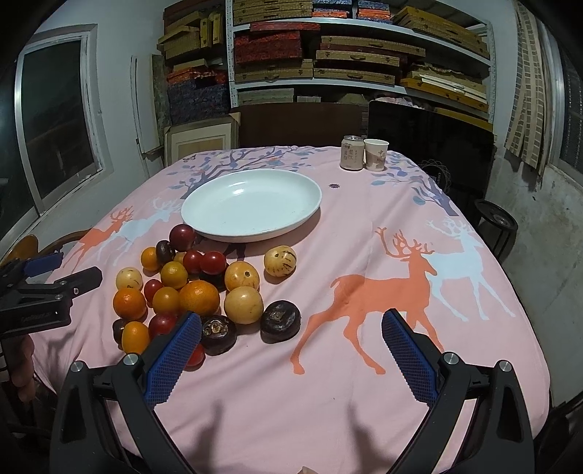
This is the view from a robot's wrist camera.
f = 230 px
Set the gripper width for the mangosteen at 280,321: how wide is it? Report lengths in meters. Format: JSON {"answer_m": 0.041}
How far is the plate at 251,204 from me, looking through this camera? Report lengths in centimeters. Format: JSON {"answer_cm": 42.7}
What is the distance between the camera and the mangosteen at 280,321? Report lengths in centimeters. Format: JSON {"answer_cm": 21.2}
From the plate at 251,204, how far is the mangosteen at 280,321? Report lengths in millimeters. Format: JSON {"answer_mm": 275}
